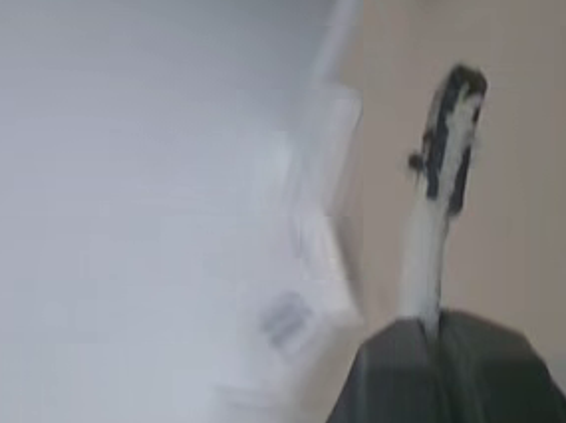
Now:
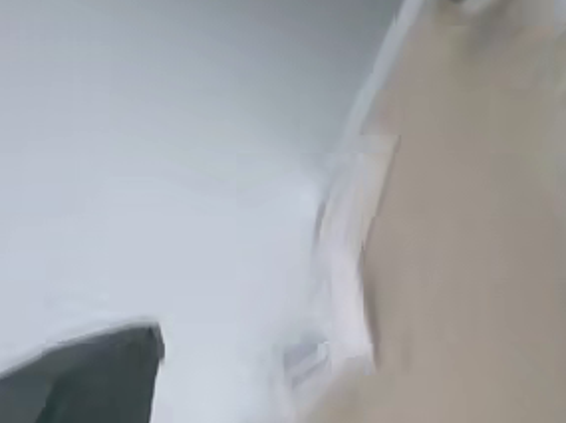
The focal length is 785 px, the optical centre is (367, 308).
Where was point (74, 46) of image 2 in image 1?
[18, 1]
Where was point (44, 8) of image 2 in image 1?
out of view
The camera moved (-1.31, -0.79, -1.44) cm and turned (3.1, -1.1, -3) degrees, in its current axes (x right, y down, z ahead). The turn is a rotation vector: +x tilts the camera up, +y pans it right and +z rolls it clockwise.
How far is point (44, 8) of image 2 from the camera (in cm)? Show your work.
In image 1: out of view, so can't triangulate
Depth by eye: about 83.8 cm
